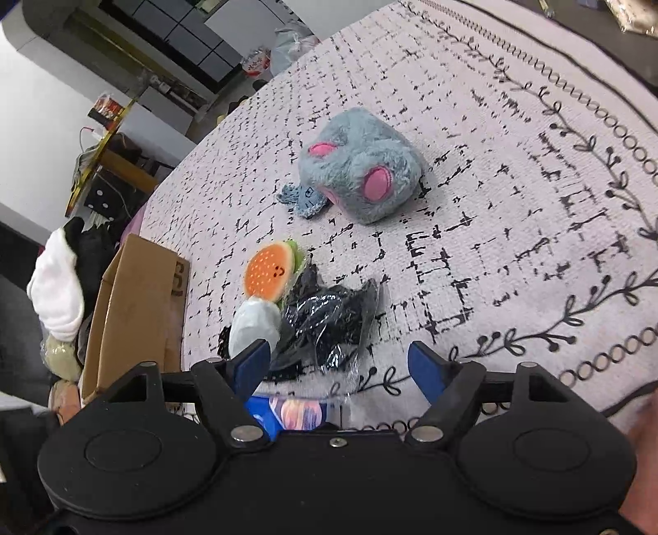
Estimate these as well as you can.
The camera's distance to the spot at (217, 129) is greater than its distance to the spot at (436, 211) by 413 millimeters.
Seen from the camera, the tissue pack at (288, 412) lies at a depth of 184 millimeters.
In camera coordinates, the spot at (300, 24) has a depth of 1293 millimeters.
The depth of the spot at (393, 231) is 219 millimeters.
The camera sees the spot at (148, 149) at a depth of 1538 millimeters.
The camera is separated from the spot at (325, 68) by 419 millimeters.
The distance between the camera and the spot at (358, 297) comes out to 190 millimeters.
